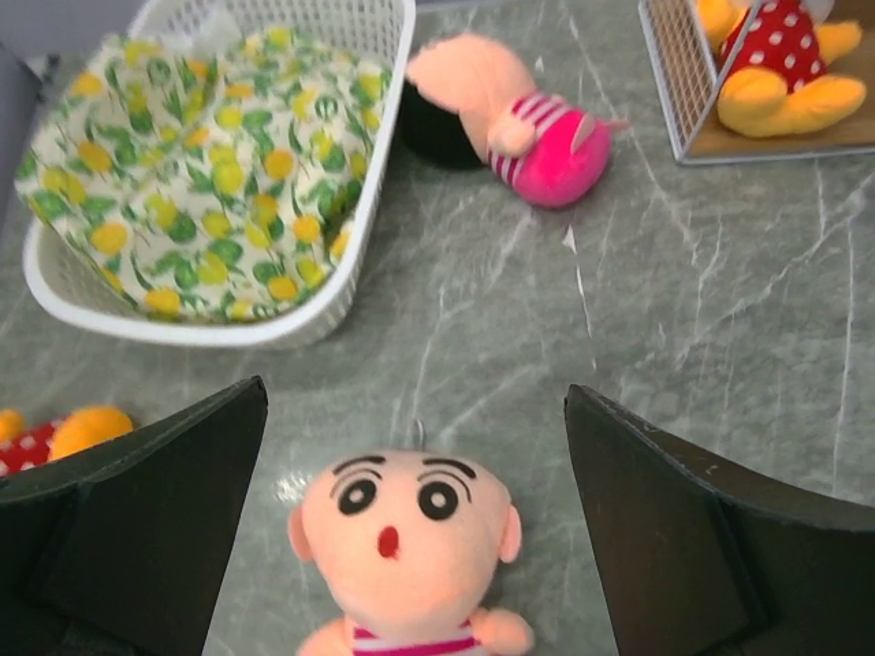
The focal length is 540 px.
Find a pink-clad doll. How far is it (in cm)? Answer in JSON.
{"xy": [404, 526], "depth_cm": 27.3}
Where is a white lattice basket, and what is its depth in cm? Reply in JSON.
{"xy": [356, 260], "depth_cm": 34.2}
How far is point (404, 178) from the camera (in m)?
0.471
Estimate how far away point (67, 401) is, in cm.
41.8
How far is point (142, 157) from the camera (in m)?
0.409
